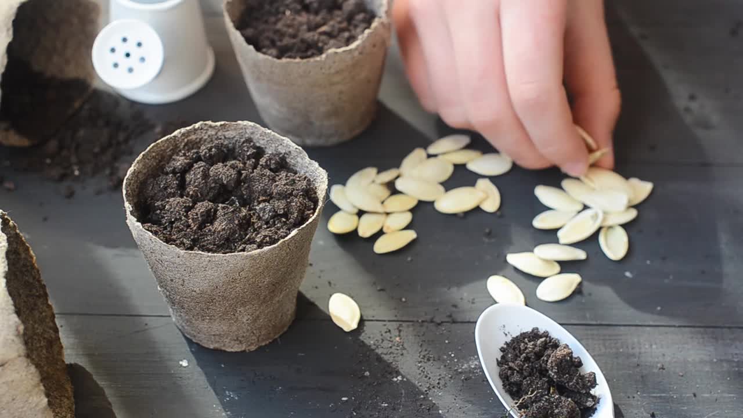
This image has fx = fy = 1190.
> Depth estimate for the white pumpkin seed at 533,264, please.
~19 inches
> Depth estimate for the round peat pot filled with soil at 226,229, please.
~16 inches
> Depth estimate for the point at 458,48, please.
~19 inches
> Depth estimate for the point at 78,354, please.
~18 inches
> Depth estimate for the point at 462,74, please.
~19 inches
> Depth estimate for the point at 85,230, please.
~19 inches
